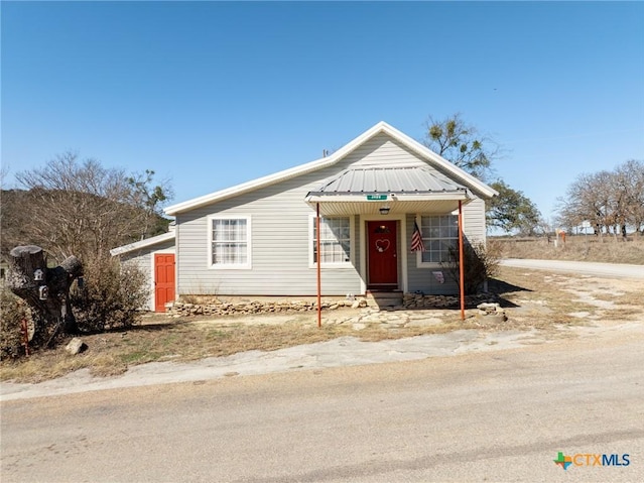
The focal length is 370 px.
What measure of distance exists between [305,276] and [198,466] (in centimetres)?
851

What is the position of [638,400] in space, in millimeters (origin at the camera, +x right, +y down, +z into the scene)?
(3370, 1695, 3913)

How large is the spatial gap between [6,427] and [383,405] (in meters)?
4.10

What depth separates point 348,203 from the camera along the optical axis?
360 inches

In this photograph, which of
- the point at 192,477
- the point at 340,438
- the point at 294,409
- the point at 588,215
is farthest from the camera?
the point at 588,215

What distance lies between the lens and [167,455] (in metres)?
3.20

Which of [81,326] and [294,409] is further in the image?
[81,326]

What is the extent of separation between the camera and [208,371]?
562cm

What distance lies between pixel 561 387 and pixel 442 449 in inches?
86.6

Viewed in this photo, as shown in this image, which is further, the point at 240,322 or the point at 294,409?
the point at 240,322

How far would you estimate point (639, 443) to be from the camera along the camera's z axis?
307cm

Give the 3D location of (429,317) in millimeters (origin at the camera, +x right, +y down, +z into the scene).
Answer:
(2664, 1866, 9082)

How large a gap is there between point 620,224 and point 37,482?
1986 inches

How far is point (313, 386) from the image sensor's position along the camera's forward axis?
4750 mm

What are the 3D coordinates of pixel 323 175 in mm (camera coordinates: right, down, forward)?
(33, -2084, 11695)

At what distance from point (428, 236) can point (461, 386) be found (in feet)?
23.7

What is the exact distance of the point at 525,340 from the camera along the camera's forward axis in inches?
262

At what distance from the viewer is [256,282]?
11.5 metres

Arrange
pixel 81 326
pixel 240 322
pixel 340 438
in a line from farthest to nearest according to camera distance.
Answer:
pixel 240 322, pixel 81 326, pixel 340 438

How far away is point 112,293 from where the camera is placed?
7796 mm

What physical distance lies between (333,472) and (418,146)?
1032cm

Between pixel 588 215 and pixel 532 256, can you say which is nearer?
pixel 532 256

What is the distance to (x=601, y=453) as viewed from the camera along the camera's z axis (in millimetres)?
2964
